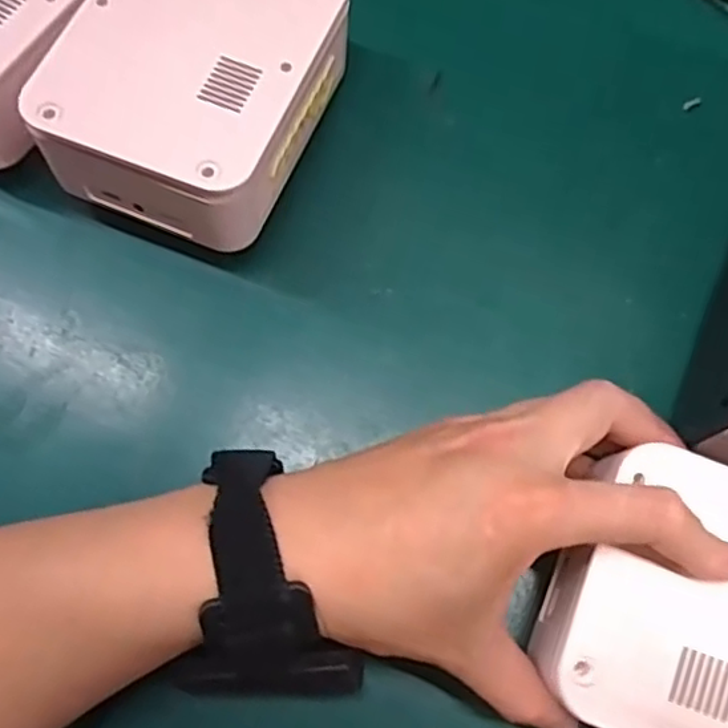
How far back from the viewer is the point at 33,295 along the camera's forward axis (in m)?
0.352

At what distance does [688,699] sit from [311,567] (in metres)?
0.134

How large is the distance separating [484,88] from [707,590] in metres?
0.252

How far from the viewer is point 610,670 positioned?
24.7 cm

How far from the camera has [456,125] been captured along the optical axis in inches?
14.64

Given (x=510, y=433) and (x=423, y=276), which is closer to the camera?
(x=510, y=433)

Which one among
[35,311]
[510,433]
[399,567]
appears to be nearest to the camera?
[399,567]

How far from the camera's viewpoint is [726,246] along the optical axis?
34.2 centimetres

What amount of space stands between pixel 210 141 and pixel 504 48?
6.68 inches

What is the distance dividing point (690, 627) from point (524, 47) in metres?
0.282

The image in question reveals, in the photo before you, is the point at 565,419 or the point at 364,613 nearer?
the point at 364,613

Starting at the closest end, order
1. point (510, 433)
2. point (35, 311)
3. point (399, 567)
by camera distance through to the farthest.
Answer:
point (399, 567) → point (510, 433) → point (35, 311)

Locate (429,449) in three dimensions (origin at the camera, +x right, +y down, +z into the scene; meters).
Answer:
(0.022, 0.029, 0.253)

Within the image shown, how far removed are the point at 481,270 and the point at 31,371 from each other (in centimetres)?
20.5

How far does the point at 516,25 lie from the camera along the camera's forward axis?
1.282 ft

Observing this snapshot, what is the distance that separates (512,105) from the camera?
37.7cm

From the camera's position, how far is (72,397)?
0.335 meters

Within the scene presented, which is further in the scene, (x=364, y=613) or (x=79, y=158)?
(x=79, y=158)

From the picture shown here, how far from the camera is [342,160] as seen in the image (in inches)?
14.17

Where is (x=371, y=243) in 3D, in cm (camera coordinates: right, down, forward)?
(0.4, -5.4, 35.1)

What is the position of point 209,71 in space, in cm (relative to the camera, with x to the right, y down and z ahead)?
(-6.2, -11.8, 31.7)

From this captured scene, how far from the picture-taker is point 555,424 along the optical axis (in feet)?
0.848

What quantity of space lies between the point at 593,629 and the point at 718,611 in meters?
0.043
